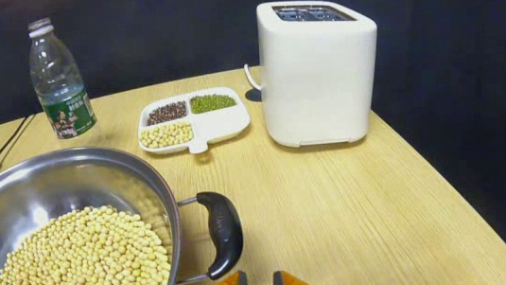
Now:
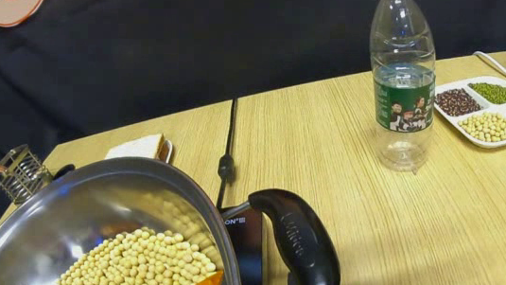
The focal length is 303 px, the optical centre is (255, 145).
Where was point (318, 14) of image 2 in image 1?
[96, 39]
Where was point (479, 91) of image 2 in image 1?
[195, 102]
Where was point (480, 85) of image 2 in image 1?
[204, 97]
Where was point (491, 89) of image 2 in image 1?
[210, 99]
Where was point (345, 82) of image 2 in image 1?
[105, 98]
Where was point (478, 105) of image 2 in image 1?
[182, 115]
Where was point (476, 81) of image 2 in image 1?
[205, 93]
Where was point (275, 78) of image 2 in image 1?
hidden
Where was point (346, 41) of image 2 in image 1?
[118, 61]
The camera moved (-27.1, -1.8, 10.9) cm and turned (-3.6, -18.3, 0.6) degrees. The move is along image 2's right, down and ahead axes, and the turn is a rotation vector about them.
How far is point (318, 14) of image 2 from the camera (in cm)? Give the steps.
Match in image 1: (96, 39)
Lens distortion: too large to triangulate
Estimated depth ≈ 50.4 cm
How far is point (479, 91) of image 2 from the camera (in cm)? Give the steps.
Match in image 1: (195, 102)
Lens distortion: too large to triangulate
Estimated depth ≈ 35.0 cm
